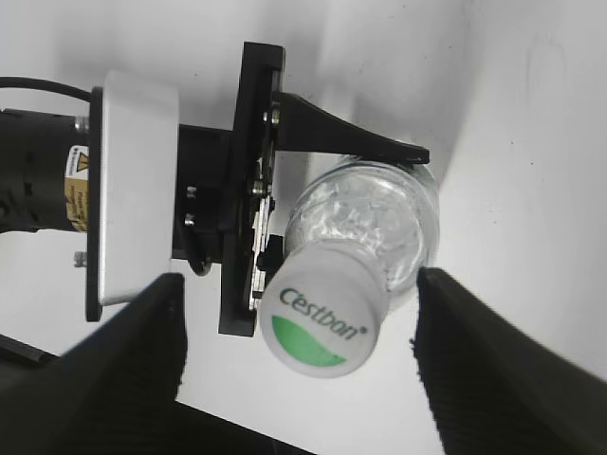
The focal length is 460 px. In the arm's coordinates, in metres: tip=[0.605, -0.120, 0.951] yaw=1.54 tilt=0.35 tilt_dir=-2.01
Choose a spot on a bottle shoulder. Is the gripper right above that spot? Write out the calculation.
Bottle shoulder: at (366, 217)
Going straight down, the gripper lands at: (301, 307)
Offset right in the image ≈ 0.008 m
Offset up in the image ≈ 0.009 m
Image right, in the arm's axes = (cos(yaw), sin(yaw)) = (cos(1.54), sin(1.54)) = (0.031, 1.000)
Image up, in the arm's axes = (-sin(yaw), cos(yaw)) = (-1.000, 0.031)
Move = offset right × image right + offset up × image up = 0.008 × (0.031, 1.000) + 0.009 × (-1.000, 0.031) = (-0.009, 0.008) m
Target = tip + move = (0.605, -0.120) + (-0.009, 0.008) = (0.596, -0.112) m
Distance to move = √((-0.009)² + 0.008²) = 0.012 m
Lined up (within 0.02 m)? 0.012 < 0.02, so yes
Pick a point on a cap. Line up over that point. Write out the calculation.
Cap: at (325, 320)
Going straight down, the gripper lands at: (301, 307)
Offset right in the image ≈ 0.008 m
Offset up in the image ≈ -0.001 m
Image right, in the arm's axes = (cos(yaw), sin(yaw)) = (cos(1.54), sin(1.54)) = (0.031, 1.000)
Image up, in the arm's axes = (-sin(yaw), cos(yaw)) = (-1.000, 0.031)
Move = offset right × image right + offset up × image up = 0.008 × (0.031, 1.000) + (-0.001) × (-1.000, 0.031) = (0.001, 0.008) m
Target = tip + move = (0.605, -0.120) + (0.001, 0.008) = (0.606, -0.112) m
Distance to move = √(0.001² + 0.008²) = 0.008 m
Lined up to begin with (within 0.02 m)? 0.008 < 0.02, so yes
